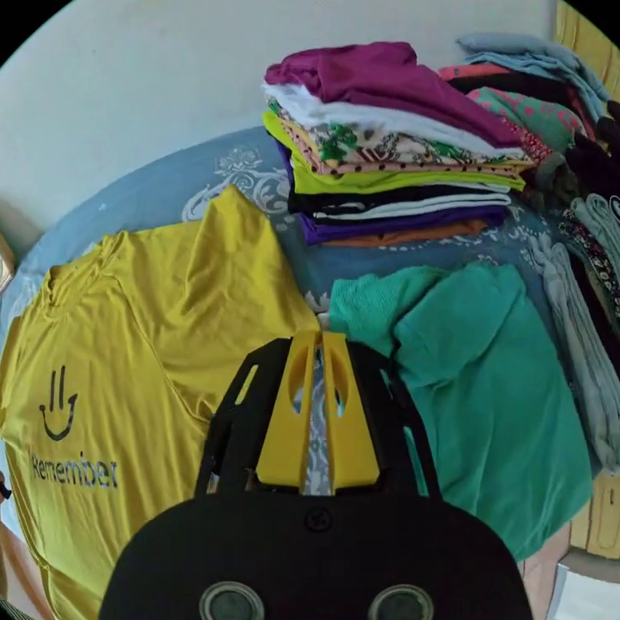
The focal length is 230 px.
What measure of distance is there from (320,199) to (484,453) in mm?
354

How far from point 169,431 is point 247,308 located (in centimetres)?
19.9

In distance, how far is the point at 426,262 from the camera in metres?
0.339

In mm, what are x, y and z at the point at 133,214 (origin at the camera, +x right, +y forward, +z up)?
(-431, 461, 246)

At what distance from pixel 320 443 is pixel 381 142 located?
1.085 ft

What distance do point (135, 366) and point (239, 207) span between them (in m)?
0.298

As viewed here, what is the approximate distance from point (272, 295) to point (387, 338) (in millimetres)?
171

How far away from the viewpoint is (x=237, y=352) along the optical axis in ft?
0.960

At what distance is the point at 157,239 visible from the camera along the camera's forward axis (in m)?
0.408

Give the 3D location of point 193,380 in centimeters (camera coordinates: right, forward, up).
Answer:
(-15.5, 27.9, -8.9)

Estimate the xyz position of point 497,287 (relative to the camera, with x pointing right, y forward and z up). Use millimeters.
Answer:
(263, 266, 39)

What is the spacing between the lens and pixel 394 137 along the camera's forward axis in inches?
7.89

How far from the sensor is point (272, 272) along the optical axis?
0.331 m

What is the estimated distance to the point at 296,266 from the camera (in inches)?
13.73

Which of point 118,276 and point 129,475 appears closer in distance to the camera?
point 129,475

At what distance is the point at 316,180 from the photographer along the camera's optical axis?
25.8 centimetres

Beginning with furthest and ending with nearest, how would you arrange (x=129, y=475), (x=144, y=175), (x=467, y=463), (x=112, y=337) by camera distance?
1. (x=144, y=175)
2. (x=112, y=337)
3. (x=129, y=475)
4. (x=467, y=463)

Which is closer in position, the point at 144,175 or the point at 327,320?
the point at 327,320

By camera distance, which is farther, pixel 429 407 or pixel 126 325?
pixel 126 325

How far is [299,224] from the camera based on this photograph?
1.274ft

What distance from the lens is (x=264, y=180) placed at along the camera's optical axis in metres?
0.458

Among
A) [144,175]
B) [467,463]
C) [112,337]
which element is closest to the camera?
[467,463]

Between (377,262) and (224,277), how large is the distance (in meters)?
0.232
